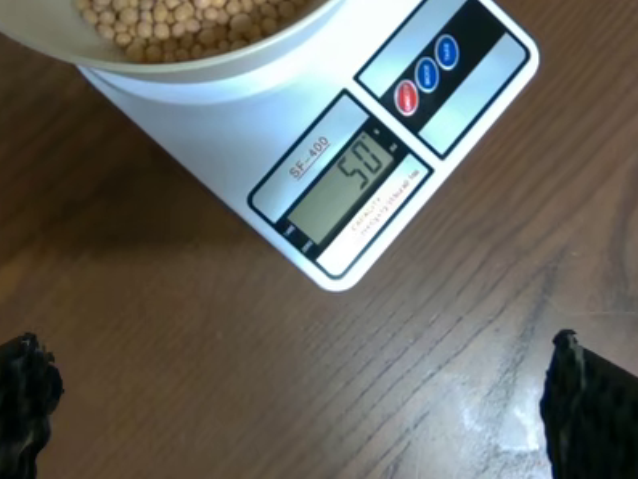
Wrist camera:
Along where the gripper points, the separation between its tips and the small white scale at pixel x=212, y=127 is 153 millimeters.
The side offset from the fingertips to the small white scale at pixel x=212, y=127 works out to 42 millimeters left.
